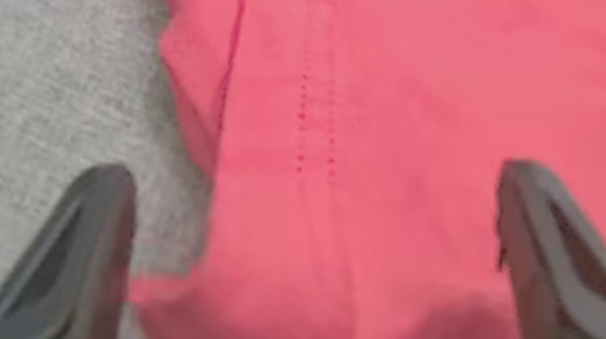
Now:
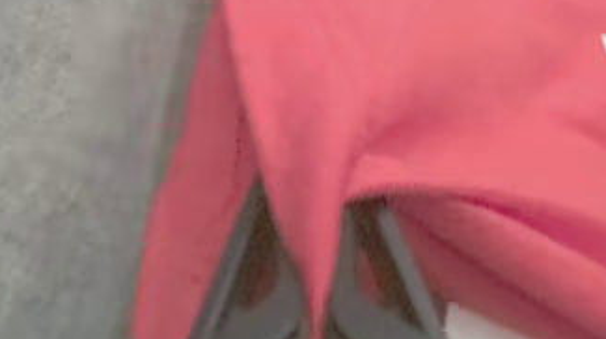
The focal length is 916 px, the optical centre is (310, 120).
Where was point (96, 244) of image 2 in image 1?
hidden
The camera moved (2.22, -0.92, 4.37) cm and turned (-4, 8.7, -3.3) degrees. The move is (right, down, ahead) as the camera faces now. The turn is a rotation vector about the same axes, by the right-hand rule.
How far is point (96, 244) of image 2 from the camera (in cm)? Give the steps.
Match in image 1: hidden, so can't triangulate
Estimated depth: about 13.0 cm
